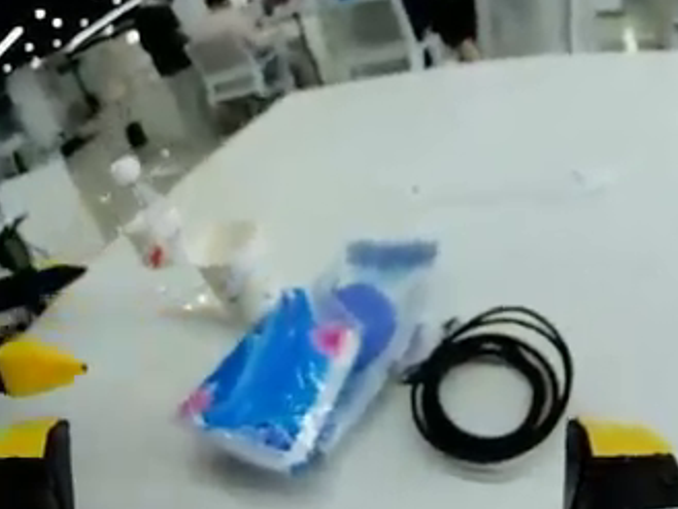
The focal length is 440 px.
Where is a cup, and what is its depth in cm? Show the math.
Position in the image: (215, 248)
Endpoints: (206, 285), (267, 255)
Apparent span = sqrt((267 - 206)^2 + (285 - 255)^2) = 68 px
Real span ≈ 6.1 cm
Depth = focal length * real span / apparent span = 440 * 6.1 / 68 = 39.5 cm
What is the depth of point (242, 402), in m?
0.26
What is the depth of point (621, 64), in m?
0.66
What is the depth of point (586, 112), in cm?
54.4
